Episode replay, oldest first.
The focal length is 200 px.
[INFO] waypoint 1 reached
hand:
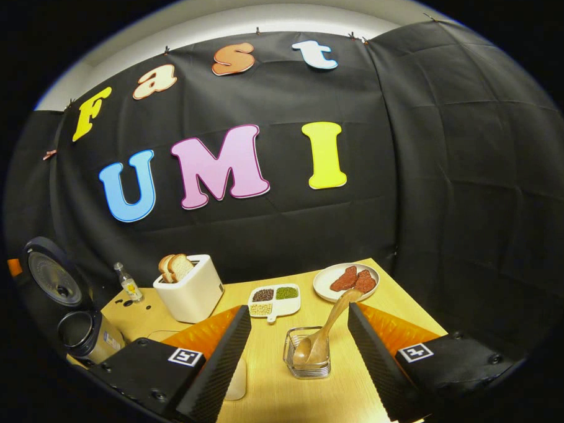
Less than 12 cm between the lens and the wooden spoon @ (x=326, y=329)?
no

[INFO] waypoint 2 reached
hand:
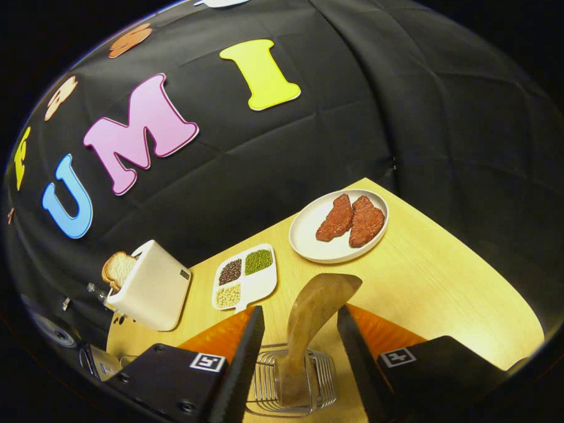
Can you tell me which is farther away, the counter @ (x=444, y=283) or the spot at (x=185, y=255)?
Looks like the spot at (x=185, y=255).

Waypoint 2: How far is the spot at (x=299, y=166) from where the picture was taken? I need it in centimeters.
Close to 59.8 cm.

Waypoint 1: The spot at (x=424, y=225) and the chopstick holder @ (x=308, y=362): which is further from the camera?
The more distant is the spot at (x=424, y=225).

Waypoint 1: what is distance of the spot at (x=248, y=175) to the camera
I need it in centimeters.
The depth is 73.0 cm.

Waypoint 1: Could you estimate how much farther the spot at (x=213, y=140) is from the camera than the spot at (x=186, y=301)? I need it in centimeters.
Something like 25.6 cm.

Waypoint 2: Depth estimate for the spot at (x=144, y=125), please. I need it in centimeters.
42.0 cm or so.

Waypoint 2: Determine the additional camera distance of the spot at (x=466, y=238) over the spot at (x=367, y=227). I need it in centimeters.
22.6 cm, approximately.

